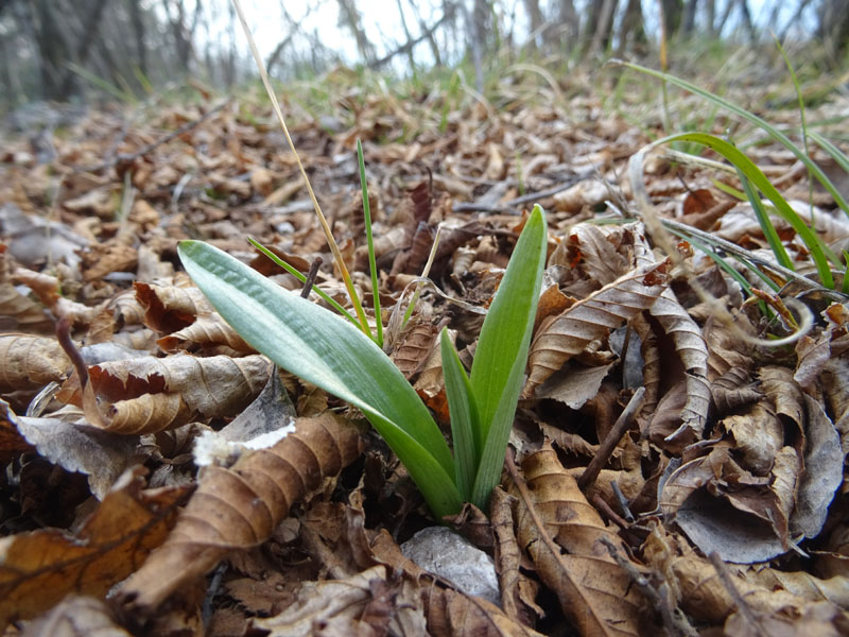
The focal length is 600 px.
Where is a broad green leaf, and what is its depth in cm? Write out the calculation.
Position in the image: (505, 354)
Endpoints: (475, 504), (537, 205)
Span in the image = √((537 − 475)² + (504 − 205)²) = 305 px
Physical span ≈ 7.1 cm
Depth = focal length × physical span ÷ span in the image = 600 × 7.1 ÷ 305 = 14.0 cm
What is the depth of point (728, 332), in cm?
19.7
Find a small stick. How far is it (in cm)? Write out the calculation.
Position in the image: (610, 442)
Endpoints: (581, 489), (644, 388)
Span in the image = √((644 − 581)² + (489 − 388)²) = 119 px
Physical span ≈ 3.1 cm
Depth = focal length × physical span ÷ span in the image = 600 × 3.1 ÷ 119 = 15.6 cm
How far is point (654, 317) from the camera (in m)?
0.191
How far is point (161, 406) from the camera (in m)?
0.165
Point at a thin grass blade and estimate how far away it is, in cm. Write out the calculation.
Position in the image: (369, 246)
Endpoints: (359, 140), (382, 346)
Span in the image = √((382 − 359)² + (346 − 140)²) = 207 px
Physical span ≈ 5.7 cm
Depth = focal length × physical span ÷ span in the image = 600 × 5.7 ÷ 207 = 16.5 cm
